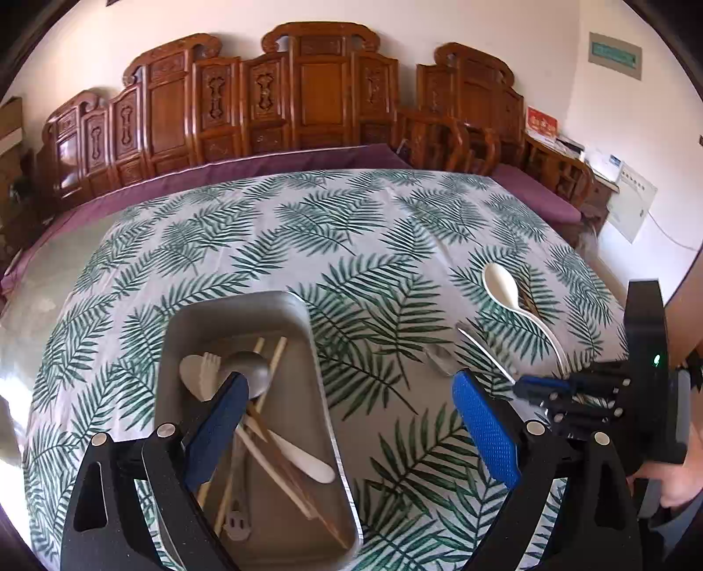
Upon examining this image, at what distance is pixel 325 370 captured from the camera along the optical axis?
229 millimetres

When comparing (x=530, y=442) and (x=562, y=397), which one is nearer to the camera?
(x=530, y=442)

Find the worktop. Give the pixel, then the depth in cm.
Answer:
(351, 229), 38.4 cm

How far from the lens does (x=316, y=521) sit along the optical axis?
0.459 feet

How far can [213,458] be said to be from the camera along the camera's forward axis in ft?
0.243

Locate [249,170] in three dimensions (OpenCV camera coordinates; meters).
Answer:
(-0.362, -0.460, 0.838)

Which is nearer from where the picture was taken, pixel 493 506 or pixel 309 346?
pixel 493 506

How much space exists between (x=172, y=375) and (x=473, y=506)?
25.5 centimetres

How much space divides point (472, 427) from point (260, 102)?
125.4 cm

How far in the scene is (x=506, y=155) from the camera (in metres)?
1.174

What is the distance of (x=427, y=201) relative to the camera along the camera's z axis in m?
0.470

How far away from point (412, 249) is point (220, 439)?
329 millimetres

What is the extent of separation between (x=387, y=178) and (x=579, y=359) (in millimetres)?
490

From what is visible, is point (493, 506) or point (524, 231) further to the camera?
point (524, 231)

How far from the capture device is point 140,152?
82.1 centimetres

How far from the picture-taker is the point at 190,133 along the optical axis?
0.860m

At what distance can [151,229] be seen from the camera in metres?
0.382

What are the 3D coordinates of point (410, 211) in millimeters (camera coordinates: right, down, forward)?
(100, -148, 431)
